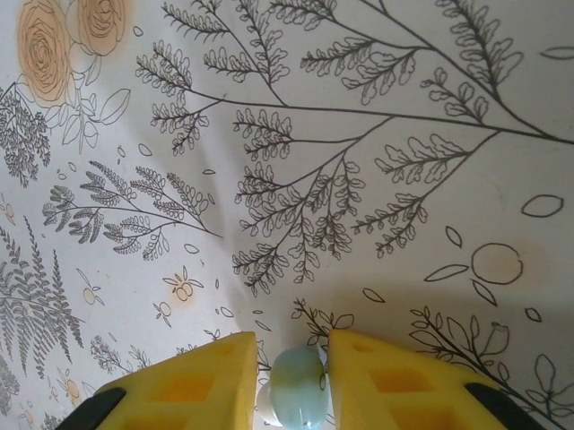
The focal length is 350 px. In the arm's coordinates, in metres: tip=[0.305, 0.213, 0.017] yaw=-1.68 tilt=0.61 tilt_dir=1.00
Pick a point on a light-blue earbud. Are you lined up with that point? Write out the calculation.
Light-blue earbud: at (298, 394)
Spot straight below the gripper: (297, 344)
Gap right in the image ≈ 0.003 m
Gap up in the image ≈ -0.012 m
Image right, in the arm's axes = (cos(yaw), sin(yaw)) = (cos(-1.68), sin(-1.68)) = (-0.109, -0.994)
Image up, in the arm's axes = (-sin(yaw), cos(yaw)) = (0.994, -0.109)
Move = gap right * image right + gap up * image up = 0.003 * (-0.109, -0.994) + (-0.012) * (0.994, -0.109) = (-0.012, -0.002) m
Target = tip + move = (0.305, 0.213) + (-0.012, -0.002) = (0.293, 0.211) m
Length of the move = sqrt((-0.012)^2 + (-0.002)^2) = 0.012 m
Lined up (within 0.02 m)? 0.012 < 0.02, so yes
